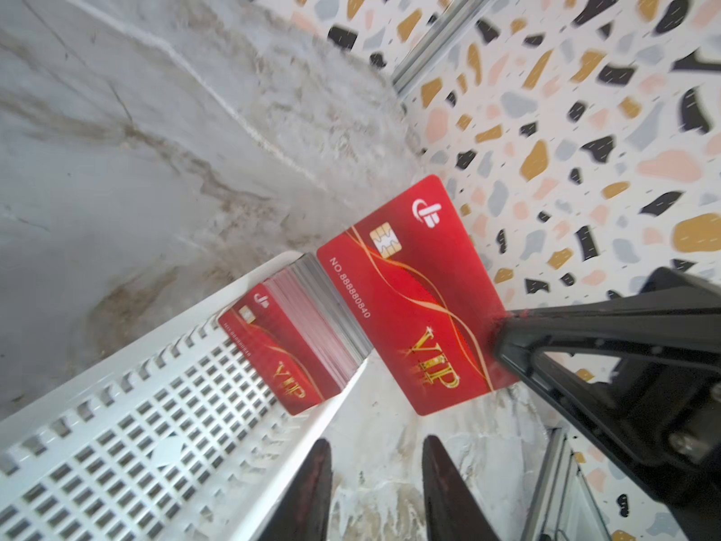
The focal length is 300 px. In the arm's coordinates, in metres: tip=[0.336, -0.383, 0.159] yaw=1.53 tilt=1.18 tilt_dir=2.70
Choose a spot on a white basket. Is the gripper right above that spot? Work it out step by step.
White basket: pixel (170, 451)
Where the gripper would land: (216, 467)
Offset right in the picture ≈ -0.027 m
Offset up in the picture ≈ 0.007 m
Picture right, in the arm's axes = (cos(yaw), sin(yaw)) = (cos(1.53), sin(1.53)) = (0.041, 0.999)
Picture up, in the arm's axes = (-sin(yaw), cos(yaw)) = (-0.999, 0.041)
Move = offset right * picture right + offset up * picture up = -0.027 * (0.041, 0.999) + 0.007 * (-0.999, 0.041) = (-0.008, -0.027) m
Target = tip + move = (0.336, -0.383) + (-0.008, -0.027) = (0.328, -0.410) m
Length of the move = sqrt((-0.008)^2 + (-0.027)^2) = 0.028 m
Lined up (within 0.02 m)? 0.028 >= 0.02, so no
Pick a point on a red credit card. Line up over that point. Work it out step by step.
Red credit card: pixel (404, 267)
Where the gripper would land: (216, 467)
Offset right in the picture ≈ -0.001 m
Offset up in the picture ≈ 0.057 m
Picture right, in the arm's axes = (cos(yaw), sin(yaw)) = (cos(1.53), sin(1.53)) = (0.041, 0.999)
Picture up, in the arm's axes = (-sin(yaw), cos(yaw)) = (-0.999, 0.041)
Move = offset right * picture right + offset up * picture up = -0.001 * (0.041, 0.999) + 0.057 * (-0.999, 0.041) = (-0.057, 0.001) m
Target = tip + move = (0.336, -0.383) + (-0.057, 0.001) = (0.279, -0.382) m
Length of the move = sqrt((-0.057)^2 + 0.001^2) = 0.057 m
Already lined up (within 0.02 m)? 0.057 >= 0.02, so no
